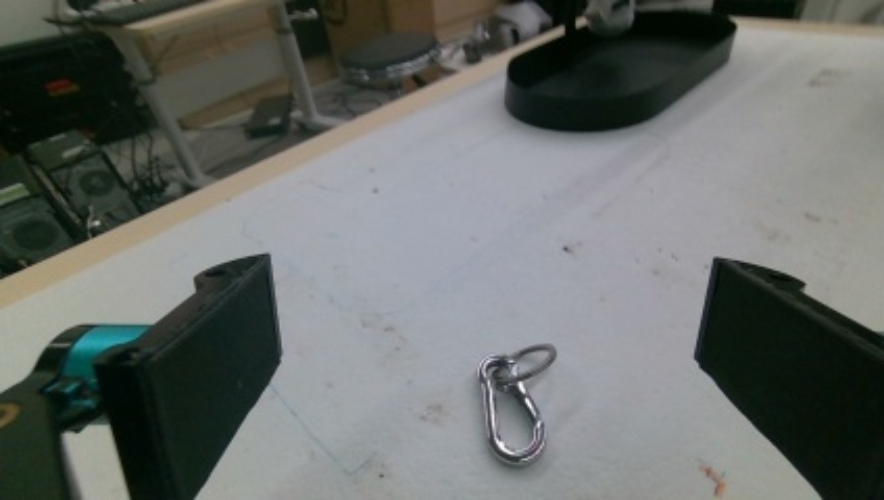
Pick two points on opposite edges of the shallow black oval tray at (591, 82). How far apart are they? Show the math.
Real size ≈ 23.2 cm
Edge pixels: (505, 104), (730, 42)
Size in pixels = √((730 − 505)² + (104 − 42)²) = 233 px
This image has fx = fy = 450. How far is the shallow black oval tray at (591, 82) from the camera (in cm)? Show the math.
Depth = focal length × real size / size in pixels = 450 × 23.2 / 233 = 44.8 cm
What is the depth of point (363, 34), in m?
2.239
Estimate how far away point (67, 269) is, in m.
0.354
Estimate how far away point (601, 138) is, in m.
0.374
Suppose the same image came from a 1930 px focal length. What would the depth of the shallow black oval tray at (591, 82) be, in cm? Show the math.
Depth = focal length × real size / size in pixels = 1930 × 23.2 / 233 = 192.2 cm
